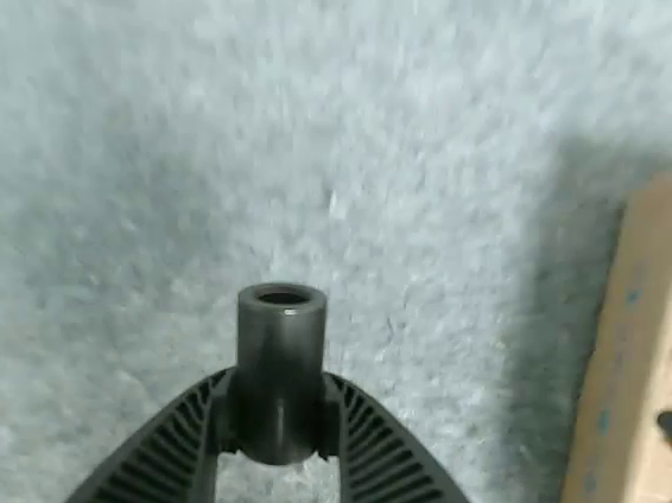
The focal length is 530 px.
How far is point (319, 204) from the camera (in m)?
0.236
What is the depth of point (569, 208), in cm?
22.2
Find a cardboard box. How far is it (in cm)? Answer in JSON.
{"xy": [613, 393], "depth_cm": 18.8}
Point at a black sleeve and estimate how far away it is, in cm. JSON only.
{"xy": [281, 344], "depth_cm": 10.1}
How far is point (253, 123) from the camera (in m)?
0.244
